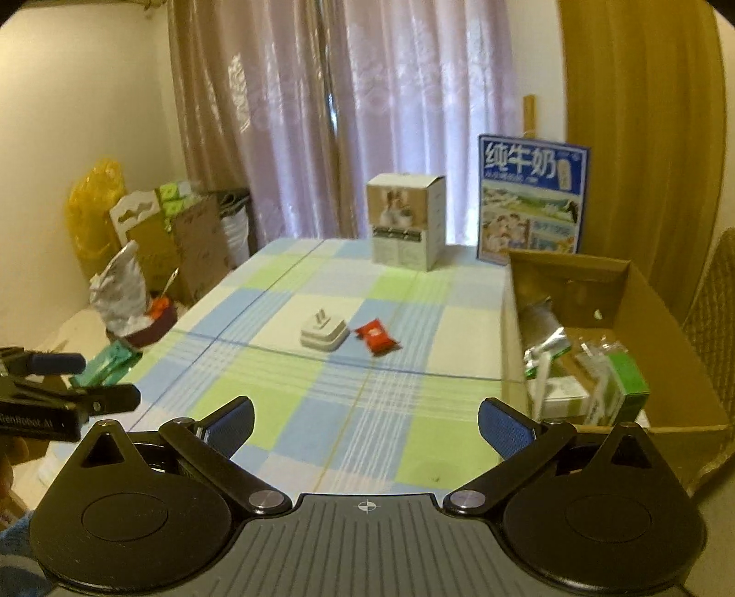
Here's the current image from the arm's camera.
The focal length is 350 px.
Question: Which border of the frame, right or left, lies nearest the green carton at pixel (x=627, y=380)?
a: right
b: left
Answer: a

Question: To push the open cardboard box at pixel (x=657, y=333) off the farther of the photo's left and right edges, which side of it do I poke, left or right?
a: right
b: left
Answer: a

